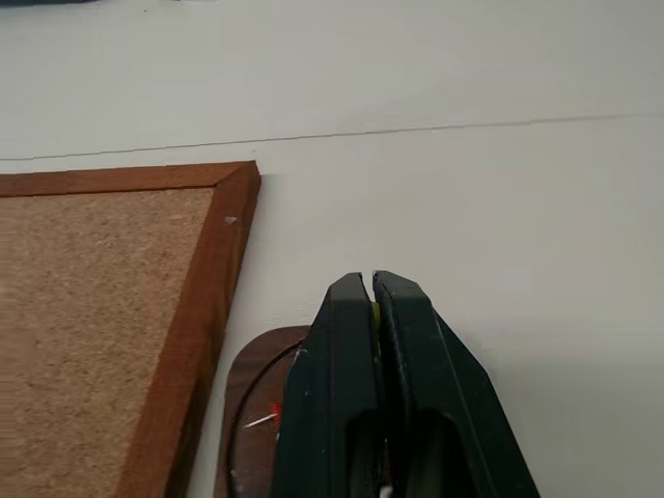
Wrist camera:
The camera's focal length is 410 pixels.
> Using depth, how far is the point at pixel (245, 416) from point (439, 347) (mm)? Digits only.
99
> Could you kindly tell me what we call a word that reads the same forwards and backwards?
A word that reads the same forwards and backwards is called a palindrome.
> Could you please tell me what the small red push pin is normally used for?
It is normally used to fasten paper or notes to a board.
> What's the distance to the point at pixel (245, 416) from the camera position (mm)? Digits only.
143
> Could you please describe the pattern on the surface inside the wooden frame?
It has a speckled, grainy cork pattern in shades of tan and brown.
> Along the viewing direction, how far away is point (220, 423) (mm)? Digits only.
153
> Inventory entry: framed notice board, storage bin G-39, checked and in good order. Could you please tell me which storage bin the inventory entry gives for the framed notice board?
The entry gives storage bin G-39.
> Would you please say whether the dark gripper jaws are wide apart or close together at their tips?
Close together
